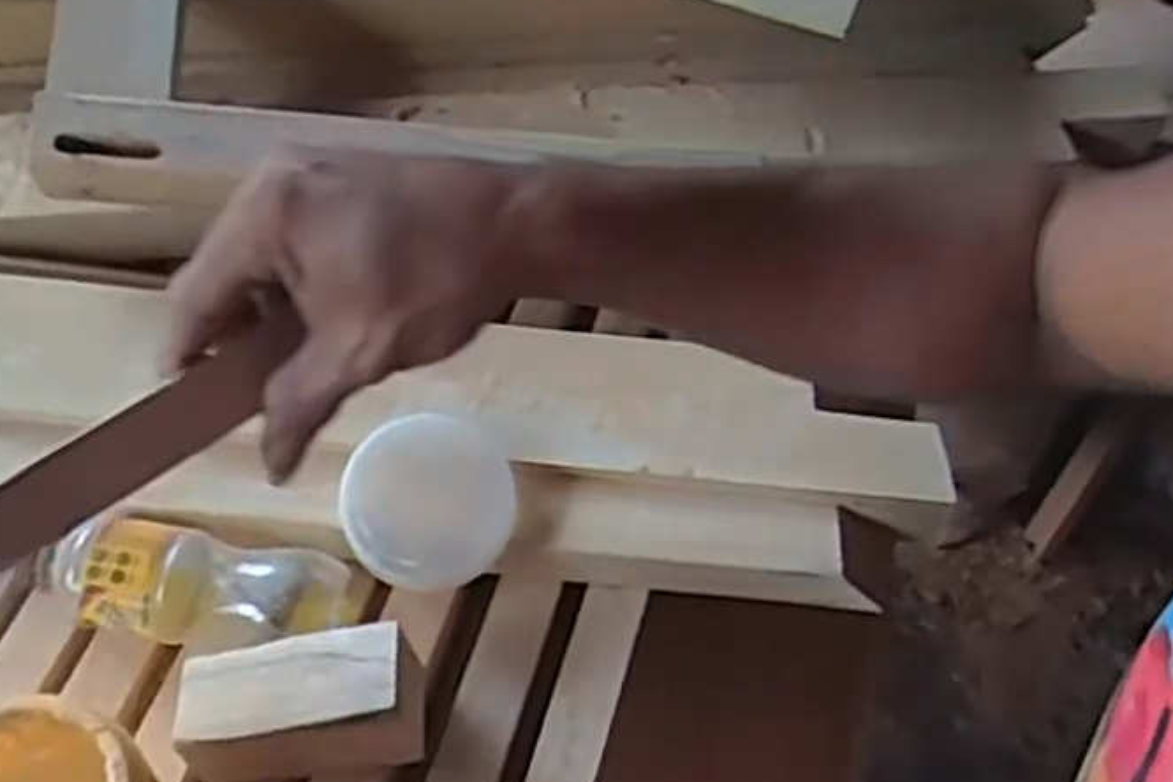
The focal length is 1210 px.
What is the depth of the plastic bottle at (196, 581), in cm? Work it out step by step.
Opposite edges: (39, 560), (356, 618)
Physical size ≈ 16.7 cm
Size in the image = √((356 - 39)² + (618 - 560)²) = 322 px
Depth = focal length · physical size / size in the image = 1210 · 16.7 / 322 = 62.8 cm
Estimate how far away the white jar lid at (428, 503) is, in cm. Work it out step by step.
Opposite edges: (337, 504), (518, 504)
Physical size ≈ 9.6 cm
Size in the image = 518 - 337 = 181 px
Depth = focal length · physical size / size in the image = 1210 · 9.6 / 181 = 64.2 cm
